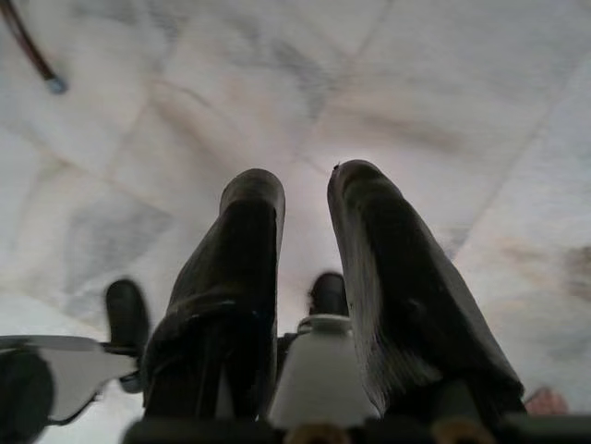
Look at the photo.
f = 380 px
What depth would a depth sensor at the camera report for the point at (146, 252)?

666 millimetres

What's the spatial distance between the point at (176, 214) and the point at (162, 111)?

183 millimetres

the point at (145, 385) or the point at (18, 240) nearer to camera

the point at (145, 385)

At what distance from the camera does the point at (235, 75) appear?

652 millimetres

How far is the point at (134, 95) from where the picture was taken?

658 millimetres

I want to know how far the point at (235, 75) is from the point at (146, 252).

352 millimetres

